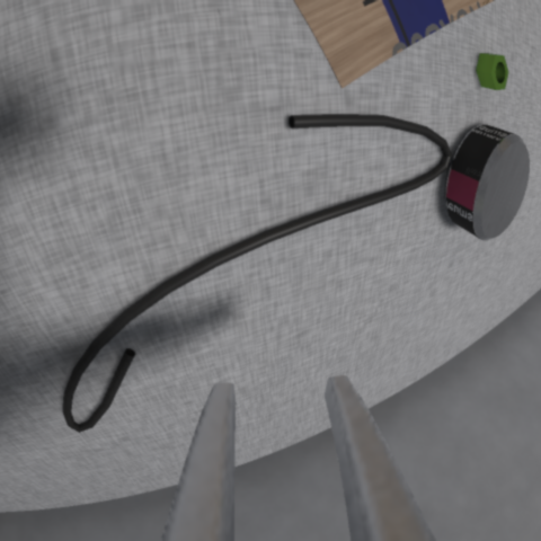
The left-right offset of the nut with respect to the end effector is 5.9 in right.
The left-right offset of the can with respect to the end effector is 5.5 in right.
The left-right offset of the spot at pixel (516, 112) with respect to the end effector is 8.8 in right.
